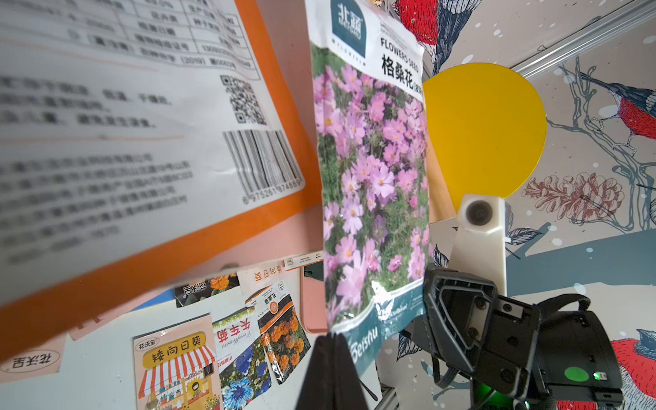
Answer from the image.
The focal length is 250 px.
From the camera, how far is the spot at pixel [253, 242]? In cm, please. approximately 7.8 cm
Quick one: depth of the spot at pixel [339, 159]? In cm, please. approximately 10.3 cm
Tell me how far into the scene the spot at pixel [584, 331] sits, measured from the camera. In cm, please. approximately 20.5 cm
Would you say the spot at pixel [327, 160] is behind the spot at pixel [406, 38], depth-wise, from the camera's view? no
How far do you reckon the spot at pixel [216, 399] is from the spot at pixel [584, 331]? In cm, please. approximately 49.6 cm
